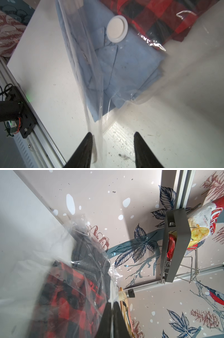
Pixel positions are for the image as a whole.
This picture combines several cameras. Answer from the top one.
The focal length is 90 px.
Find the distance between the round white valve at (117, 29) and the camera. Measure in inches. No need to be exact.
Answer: around 7 in
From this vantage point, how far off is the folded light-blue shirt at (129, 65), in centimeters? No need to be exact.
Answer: around 19 cm
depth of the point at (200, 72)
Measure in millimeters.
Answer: around 173 mm
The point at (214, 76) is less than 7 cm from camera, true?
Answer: no
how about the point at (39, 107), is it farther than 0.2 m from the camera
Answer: yes
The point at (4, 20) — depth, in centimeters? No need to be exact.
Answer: around 40 cm
